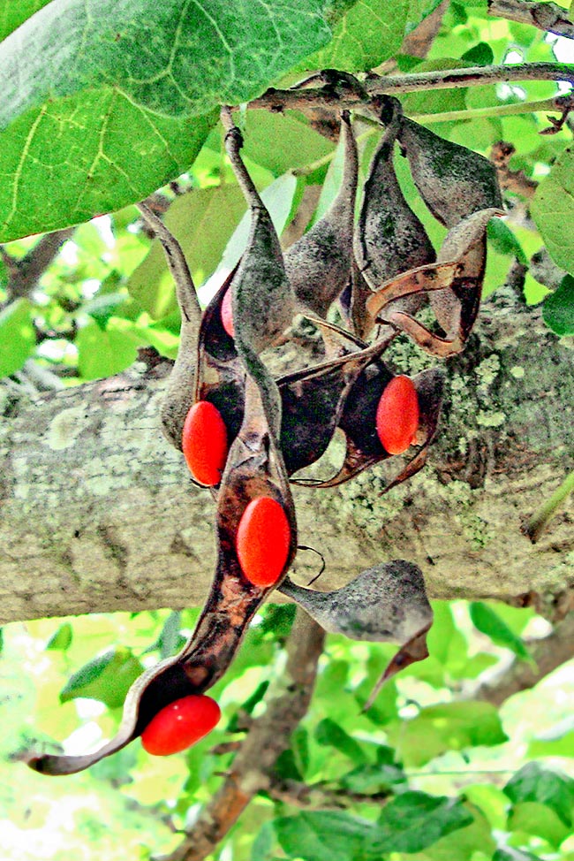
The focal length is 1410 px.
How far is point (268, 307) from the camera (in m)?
0.22
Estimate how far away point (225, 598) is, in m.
0.21
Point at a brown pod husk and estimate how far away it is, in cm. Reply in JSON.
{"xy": [187, 334], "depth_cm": 23.9}
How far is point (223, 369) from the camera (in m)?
0.24
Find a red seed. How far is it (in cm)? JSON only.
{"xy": [263, 541], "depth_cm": 20.4}
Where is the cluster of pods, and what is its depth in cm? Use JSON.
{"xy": [309, 400], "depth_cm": 23.4}
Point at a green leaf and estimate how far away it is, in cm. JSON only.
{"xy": [192, 241], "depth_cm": 30.8}
